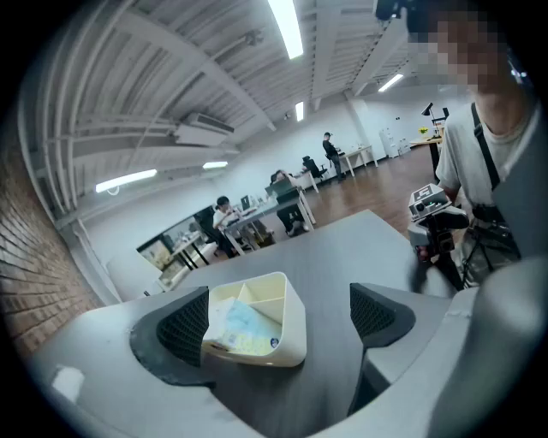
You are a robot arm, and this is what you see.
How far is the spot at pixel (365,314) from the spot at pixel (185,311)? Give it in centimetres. 13.1 cm
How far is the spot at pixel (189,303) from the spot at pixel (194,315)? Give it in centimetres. 1.4 cm
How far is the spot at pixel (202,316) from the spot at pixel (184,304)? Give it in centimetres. 3.1 cm
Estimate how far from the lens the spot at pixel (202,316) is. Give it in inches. 3.3 in
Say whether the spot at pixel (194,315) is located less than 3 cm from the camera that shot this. nope
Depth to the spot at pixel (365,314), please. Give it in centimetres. 7.5 cm
